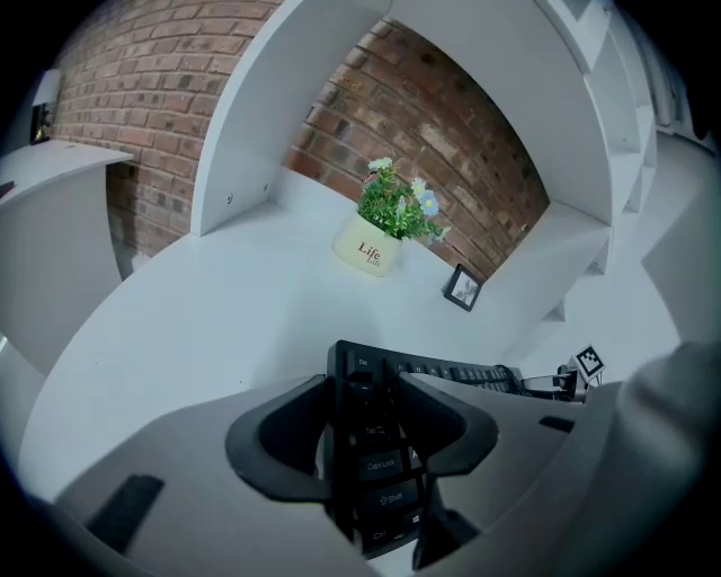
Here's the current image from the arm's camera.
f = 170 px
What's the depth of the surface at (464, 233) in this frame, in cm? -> approx. 49.7 cm
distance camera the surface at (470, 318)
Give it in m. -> approx. 0.492 m
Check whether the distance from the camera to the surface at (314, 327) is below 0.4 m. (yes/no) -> yes
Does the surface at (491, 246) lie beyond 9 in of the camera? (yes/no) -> yes
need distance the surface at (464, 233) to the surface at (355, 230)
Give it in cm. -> approx. 43.4 cm
